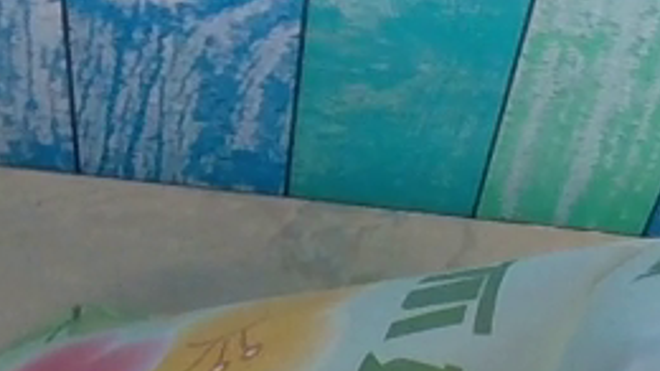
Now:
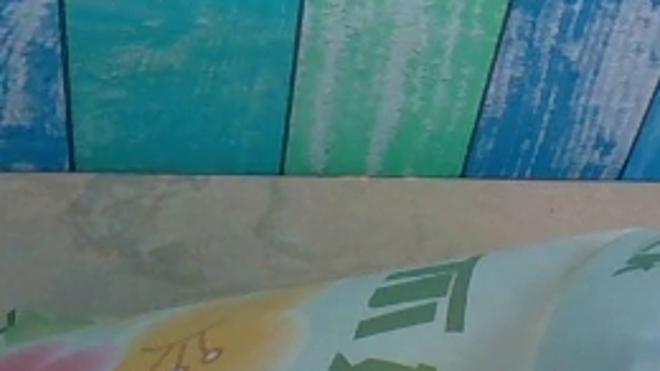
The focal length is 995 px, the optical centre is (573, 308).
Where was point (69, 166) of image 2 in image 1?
[283, 191]
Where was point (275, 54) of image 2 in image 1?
[485, 104]
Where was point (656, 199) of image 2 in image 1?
out of view
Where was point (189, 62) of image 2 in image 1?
[405, 105]
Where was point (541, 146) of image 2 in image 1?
out of view
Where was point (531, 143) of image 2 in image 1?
out of view
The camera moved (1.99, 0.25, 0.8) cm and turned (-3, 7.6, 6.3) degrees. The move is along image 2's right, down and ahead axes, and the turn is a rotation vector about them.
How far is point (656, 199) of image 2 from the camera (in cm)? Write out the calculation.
Same point in image 1: out of view, so can't triangulate
Estimated depth ~ 55.1 cm
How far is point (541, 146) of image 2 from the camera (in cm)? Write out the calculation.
Same point in image 1: out of view, so can't triangulate
Estimated depth ~ 53.9 cm
